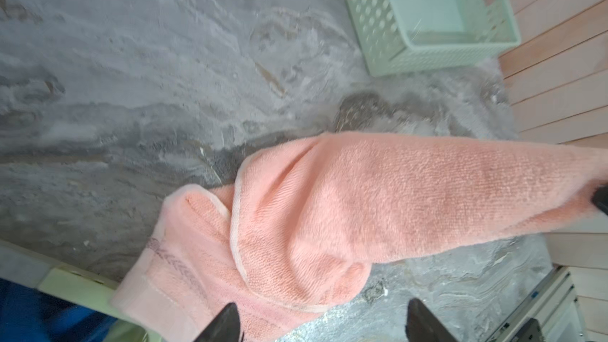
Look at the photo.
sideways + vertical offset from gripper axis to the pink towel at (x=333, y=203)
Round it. Right by 1 centimeter, then down by 3 centimeters
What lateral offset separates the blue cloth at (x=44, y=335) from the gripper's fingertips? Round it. Left by 16 centimeters
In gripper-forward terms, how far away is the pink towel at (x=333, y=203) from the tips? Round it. 12 centimeters
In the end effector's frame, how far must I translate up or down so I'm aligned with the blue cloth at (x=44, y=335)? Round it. Down by 5 centimeters
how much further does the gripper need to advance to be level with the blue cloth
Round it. 3 centimeters
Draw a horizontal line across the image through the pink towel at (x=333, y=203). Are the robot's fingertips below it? Yes
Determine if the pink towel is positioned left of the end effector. No
